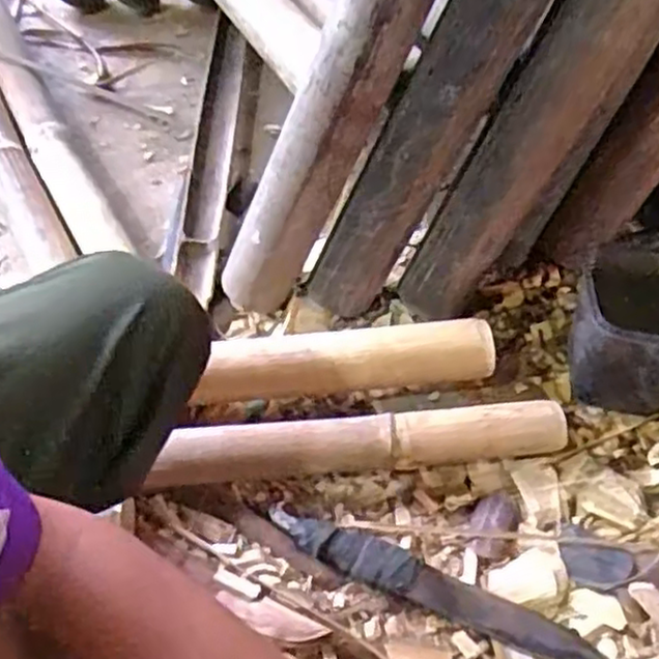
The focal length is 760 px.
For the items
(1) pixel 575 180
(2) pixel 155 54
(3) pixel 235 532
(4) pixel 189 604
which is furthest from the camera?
(2) pixel 155 54

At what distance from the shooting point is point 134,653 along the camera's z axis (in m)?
0.281

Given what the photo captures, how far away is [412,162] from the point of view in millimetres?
636

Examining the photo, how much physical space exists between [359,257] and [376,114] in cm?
14.0

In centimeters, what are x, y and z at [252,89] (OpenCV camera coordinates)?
(-9.8, -30.6, 94.2)

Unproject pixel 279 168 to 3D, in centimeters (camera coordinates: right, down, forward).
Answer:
(-4.4, -14.3, 65.8)

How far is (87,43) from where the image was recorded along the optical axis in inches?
39.77

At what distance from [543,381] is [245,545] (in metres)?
0.316

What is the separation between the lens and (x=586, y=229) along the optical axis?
75.4 centimetres

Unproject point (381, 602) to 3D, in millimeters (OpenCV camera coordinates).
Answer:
(42, 213, 611)

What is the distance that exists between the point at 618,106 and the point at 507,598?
437 millimetres

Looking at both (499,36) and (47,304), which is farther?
(499,36)

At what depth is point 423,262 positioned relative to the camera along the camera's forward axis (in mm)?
729

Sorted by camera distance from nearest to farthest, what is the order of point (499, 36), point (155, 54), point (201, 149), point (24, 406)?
point (24, 406) → point (499, 36) → point (201, 149) → point (155, 54)

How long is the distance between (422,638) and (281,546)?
5.16 inches

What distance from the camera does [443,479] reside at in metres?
0.664

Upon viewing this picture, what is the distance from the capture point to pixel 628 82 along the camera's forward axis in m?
0.644

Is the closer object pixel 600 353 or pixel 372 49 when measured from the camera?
pixel 372 49

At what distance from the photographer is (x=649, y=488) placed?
65.9 centimetres

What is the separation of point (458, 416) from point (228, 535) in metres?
0.217

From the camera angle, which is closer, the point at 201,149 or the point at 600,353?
the point at 600,353

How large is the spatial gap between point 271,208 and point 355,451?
0.228 meters

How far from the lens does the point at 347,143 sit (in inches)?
24.99
